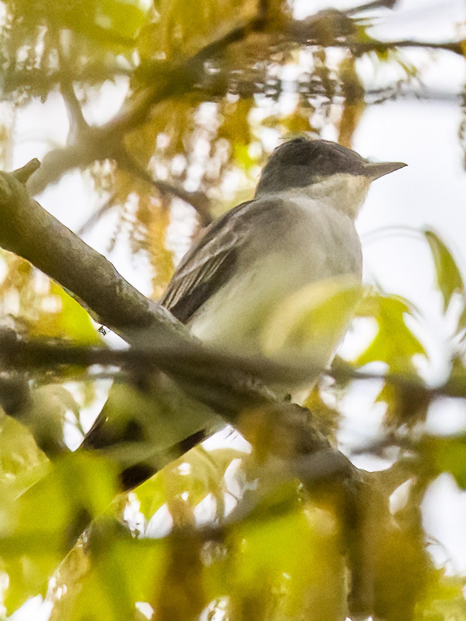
A gripper closing on the perched bird located at (253, 294) needs an opening of about 7.2 centimetres.
The distance from the camera to the perched bird located at (253, 294) is 46.9 centimetres.
